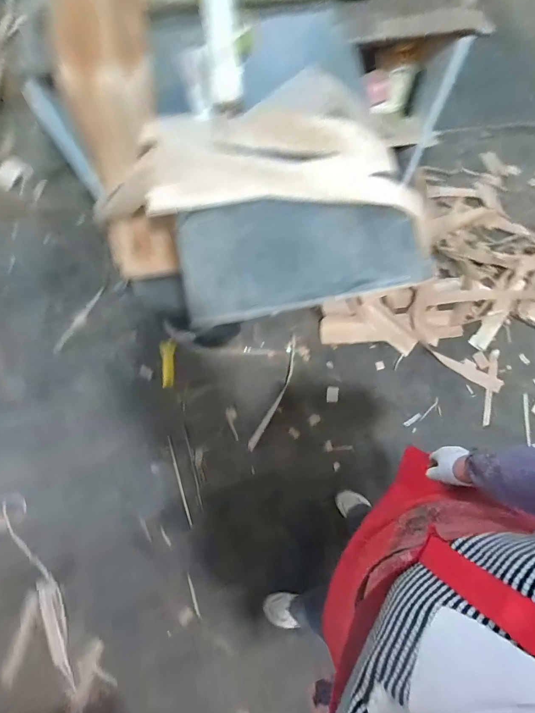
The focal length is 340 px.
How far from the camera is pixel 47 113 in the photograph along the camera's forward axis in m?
1.08

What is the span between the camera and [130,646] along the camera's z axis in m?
1.26

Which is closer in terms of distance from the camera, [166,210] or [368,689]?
[368,689]

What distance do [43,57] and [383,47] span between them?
3.720 ft

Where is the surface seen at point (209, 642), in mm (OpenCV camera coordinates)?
(-209, 1076, 1220)

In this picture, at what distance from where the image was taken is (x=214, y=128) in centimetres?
91.6

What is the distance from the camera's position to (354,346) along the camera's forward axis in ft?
4.90

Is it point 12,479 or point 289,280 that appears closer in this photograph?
point 289,280

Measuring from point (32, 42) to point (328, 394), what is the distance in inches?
54.87

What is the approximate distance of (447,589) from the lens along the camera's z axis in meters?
0.23

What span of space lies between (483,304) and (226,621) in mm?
1710

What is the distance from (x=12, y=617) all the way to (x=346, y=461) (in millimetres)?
1367

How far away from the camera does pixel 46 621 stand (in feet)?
4.13

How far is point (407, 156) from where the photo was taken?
4.525 feet

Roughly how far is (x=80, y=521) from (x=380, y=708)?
4.865 ft

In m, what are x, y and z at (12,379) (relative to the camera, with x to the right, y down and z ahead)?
(-1.104, 0.108, 1.545)

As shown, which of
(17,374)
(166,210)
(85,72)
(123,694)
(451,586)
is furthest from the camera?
(17,374)

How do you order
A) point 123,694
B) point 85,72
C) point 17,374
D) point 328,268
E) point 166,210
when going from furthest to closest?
point 17,374
point 123,694
point 85,72
point 166,210
point 328,268

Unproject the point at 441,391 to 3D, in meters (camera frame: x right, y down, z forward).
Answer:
(0.777, 0.158, 1.438)

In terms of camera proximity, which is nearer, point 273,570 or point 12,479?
point 273,570

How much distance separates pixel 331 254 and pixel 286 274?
0.10m

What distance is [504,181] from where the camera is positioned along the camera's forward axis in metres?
1.88

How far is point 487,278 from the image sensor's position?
62.22 inches
